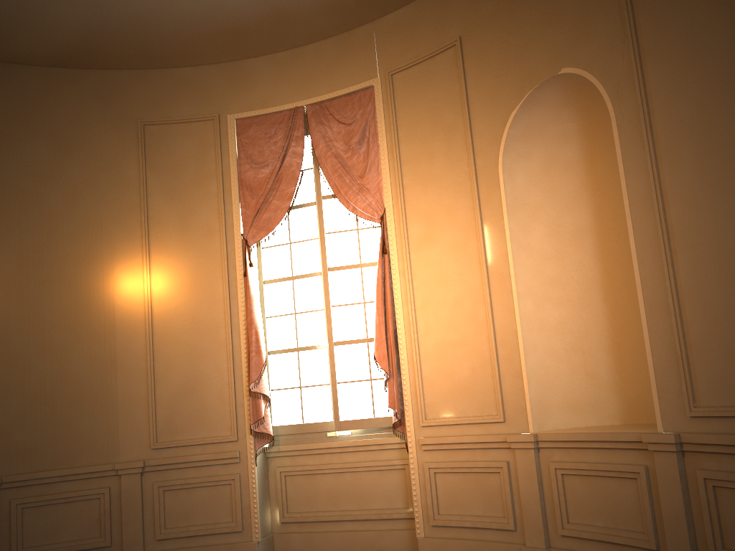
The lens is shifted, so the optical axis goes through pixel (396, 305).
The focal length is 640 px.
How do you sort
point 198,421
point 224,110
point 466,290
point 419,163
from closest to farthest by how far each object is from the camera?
point 466,290, point 419,163, point 198,421, point 224,110

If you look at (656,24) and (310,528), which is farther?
(310,528)

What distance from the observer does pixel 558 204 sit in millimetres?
4457

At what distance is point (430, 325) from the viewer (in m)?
4.75

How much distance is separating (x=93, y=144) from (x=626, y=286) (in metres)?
4.47

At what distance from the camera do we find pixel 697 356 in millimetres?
3196

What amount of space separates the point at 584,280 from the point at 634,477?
4.54 ft

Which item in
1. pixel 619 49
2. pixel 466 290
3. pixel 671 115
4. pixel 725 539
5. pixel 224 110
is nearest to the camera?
pixel 725 539

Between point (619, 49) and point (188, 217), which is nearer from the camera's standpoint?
point (619, 49)

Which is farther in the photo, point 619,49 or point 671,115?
point 619,49

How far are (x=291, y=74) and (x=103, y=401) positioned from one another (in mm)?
3149

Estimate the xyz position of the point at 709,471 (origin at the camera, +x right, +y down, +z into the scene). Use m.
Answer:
(1.54, 0.82, 3.13)

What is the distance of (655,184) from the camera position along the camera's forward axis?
339 cm

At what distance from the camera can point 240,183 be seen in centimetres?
547

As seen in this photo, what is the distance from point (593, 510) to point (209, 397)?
310cm

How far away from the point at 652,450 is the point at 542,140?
2.22m

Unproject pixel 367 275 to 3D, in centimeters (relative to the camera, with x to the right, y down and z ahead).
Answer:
(-24, -25, 525)

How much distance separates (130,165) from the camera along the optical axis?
548cm

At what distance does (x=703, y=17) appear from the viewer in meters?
3.07

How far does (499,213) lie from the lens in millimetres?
4402

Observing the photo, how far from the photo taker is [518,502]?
4.22 m

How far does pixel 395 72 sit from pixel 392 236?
1312 millimetres

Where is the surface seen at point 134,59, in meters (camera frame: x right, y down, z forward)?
(-2.25, -2.10, 5.46)
